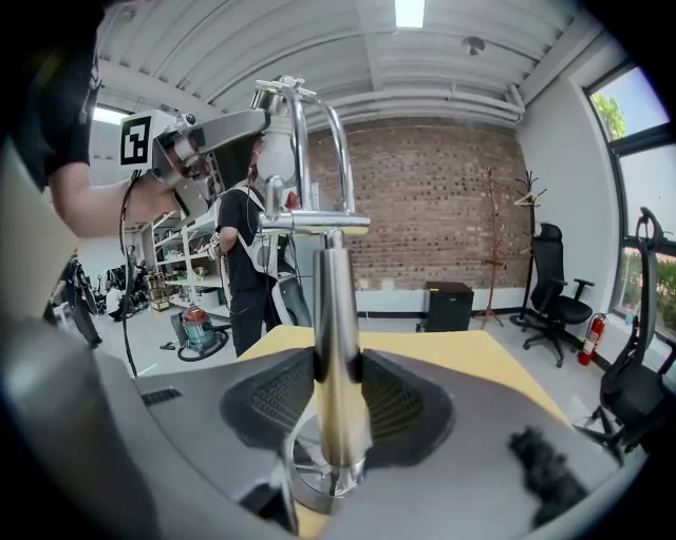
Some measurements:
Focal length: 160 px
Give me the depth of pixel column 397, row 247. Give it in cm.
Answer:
The distance from the camera to pixel column 397, row 247 is 179.3 centimetres.
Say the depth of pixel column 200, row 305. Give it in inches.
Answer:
In camera coordinates, pixel column 200, row 305 has a depth of 82.3 inches.
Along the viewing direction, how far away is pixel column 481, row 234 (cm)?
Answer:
The distance from the camera to pixel column 481, row 234 is 149.3 centimetres.
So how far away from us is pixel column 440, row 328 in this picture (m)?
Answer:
Seen from the camera, pixel column 440, row 328 lies at a depth of 1.361 metres.
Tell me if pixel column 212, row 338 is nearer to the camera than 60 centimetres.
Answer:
nope
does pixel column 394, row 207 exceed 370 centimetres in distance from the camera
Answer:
nope
